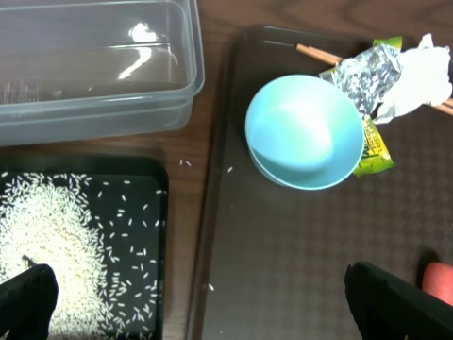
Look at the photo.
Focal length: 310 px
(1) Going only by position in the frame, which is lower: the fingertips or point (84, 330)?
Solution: point (84, 330)
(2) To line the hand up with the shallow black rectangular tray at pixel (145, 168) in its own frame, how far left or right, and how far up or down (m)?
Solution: left by 0.061 m, down by 0.071 m
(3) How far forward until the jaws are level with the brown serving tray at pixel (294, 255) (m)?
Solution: 0.176 m
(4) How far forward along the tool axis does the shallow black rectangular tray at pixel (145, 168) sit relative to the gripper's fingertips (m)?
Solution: 0.227 m
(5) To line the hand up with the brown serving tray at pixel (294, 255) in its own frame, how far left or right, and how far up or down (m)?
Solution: right by 0.096 m, down by 0.146 m
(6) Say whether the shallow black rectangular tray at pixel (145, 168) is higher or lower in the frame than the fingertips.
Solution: higher
